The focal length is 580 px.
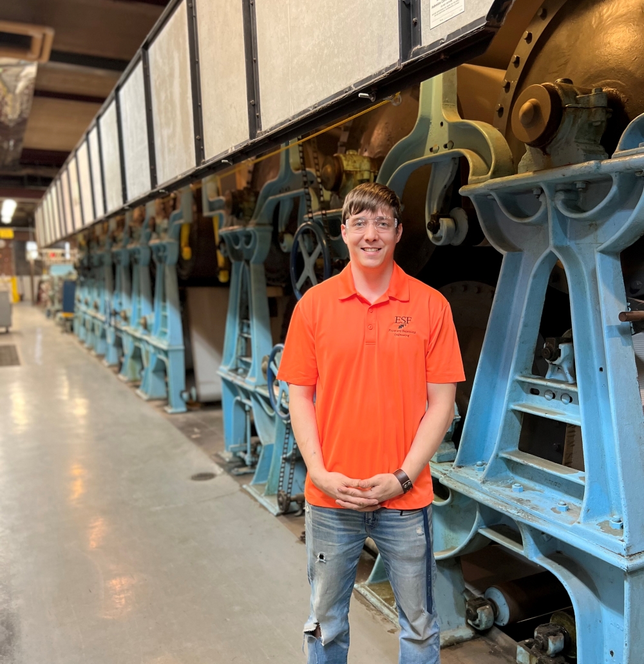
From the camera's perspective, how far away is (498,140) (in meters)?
1.99

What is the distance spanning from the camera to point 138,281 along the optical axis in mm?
7578

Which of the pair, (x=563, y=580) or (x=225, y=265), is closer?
(x=563, y=580)

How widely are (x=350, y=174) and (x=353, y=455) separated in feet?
5.31

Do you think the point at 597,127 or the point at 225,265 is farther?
the point at 225,265

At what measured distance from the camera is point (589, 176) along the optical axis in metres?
1.62

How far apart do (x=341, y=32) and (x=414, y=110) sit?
841 mm

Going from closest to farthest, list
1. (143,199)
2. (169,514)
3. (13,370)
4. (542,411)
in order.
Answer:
(542,411) < (169,514) < (143,199) < (13,370)

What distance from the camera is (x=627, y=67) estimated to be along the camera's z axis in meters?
1.78

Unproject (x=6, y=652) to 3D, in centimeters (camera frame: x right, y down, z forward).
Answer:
(-128, 131, 236)

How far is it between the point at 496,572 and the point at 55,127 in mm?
11493

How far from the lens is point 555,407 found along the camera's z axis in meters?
1.91

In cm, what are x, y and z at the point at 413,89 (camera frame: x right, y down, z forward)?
(44, -118, 281)

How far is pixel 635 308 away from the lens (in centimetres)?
176

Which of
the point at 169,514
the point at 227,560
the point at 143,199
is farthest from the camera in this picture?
the point at 143,199

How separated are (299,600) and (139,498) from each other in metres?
1.72

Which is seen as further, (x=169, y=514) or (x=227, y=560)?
(x=169, y=514)

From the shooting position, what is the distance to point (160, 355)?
6.48 metres

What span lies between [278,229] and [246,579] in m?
2.30

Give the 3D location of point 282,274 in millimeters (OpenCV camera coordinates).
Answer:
(-319, -467, 4660)

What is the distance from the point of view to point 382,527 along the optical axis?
1648 millimetres

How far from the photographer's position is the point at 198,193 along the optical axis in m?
6.22

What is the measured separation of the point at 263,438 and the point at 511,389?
2.41 metres
